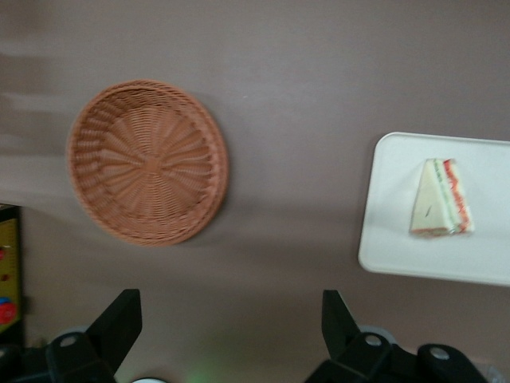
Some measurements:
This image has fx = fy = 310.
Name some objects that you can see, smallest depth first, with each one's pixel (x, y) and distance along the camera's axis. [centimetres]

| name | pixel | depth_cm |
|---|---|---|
| round wicker basket | [148, 163] | 58.4 |
| white rectangular tray | [386, 245] | 58.8 |

